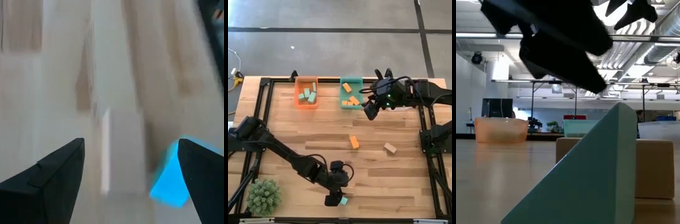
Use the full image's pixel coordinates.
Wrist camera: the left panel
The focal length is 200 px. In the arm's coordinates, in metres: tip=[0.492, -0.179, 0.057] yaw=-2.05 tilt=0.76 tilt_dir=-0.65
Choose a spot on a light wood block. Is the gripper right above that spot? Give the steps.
Light wood block: at (121, 149)
Spot straight below the gripper: (123, 160)
Offset right in the picture ≈ -0.001 m
Offset up in the picture ≈ 0.008 m
Picture right, in the arm's axes = (cos(yaw), sin(yaw)) = (cos(-2.05), sin(-2.05)) = (-0.461, -0.887)
Picture up, in the arm's axes = (-sin(yaw), cos(yaw)) = (0.887, -0.461)
Move = offset right * picture right + offset up * picture up = -0.001 * (-0.461, -0.887) + 0.008 * (0.887, -0.461) = (0.008, -0.003) m
Goal = tip + move = (0.492, -0.179) + (0.008, -0.003) = (0.500, -0.182) m
Distance to move = sqrt(0.008^2 + (-0.003)^2) = 0.009 m
Lined up (within 0.02 m)? 0.009 < 0.02, so yes
